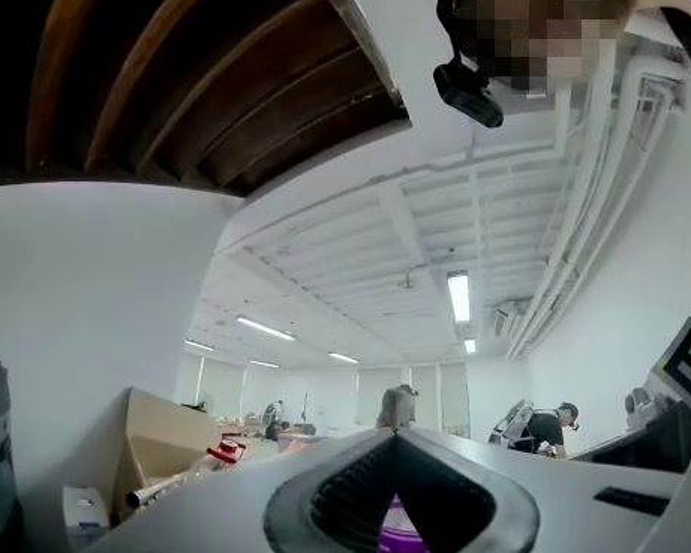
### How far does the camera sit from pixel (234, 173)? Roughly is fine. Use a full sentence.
The range from the camera to pixel (234, 173) is 134 centimeters.

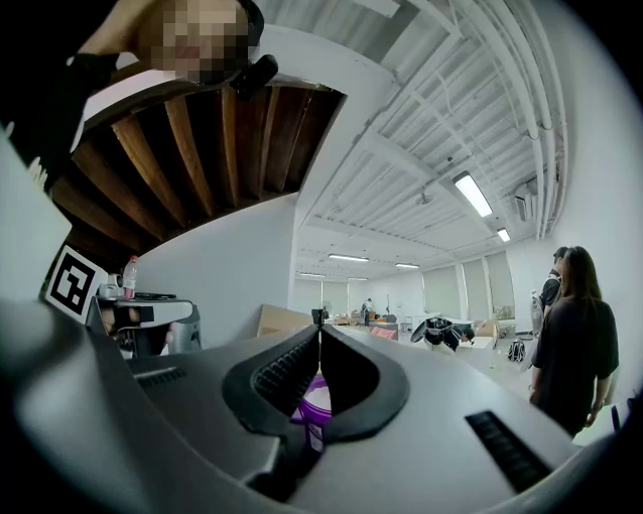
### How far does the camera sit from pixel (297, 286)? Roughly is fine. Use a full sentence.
The range from the camera to pixel (297, 286) is 576 centimeters.

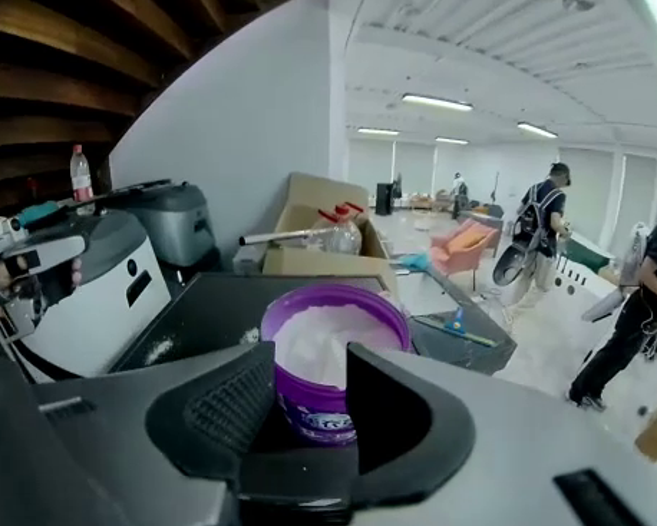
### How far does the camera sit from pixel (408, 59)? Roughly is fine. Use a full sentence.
The range from the camera to pixel (408, 59) is 182 centimeters.

